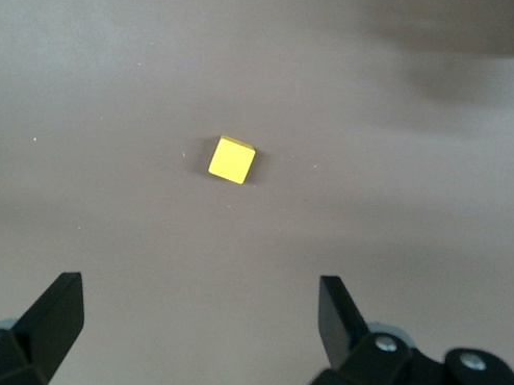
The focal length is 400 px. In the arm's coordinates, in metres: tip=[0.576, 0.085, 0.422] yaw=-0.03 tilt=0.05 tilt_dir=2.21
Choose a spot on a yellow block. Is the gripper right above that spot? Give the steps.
Yellow block: at (234, 155)
Where the gripper would land: (229, 161)
Error right in the image ≈ 0.007 m
Error up in the image ≈ 0.008 m
Image right, in the arm's axes = (cos(yaw), sin(yaw)) = (cos(-0.03), sin(-0.03)) = (1.000, -0.030)
Image up, in the arm's axes = (-sin(yaw), cos(yaw)) = (0.030, 1.000)
Move = error right × image right + error up × image up = 0.007 × (1.000, -0.030) + 0.008 × (0.030, 1.000) = (0.007, 0.008) m
Goal = tip + move = (0.576, 0.085) + (0.007, 0.008) = (0.583, 0.093) m
Length of the move = √(0.007² + 0.008²) = 0.011 m
Lined up (within 0.02 m)? 0.011 < 0.02, so yes
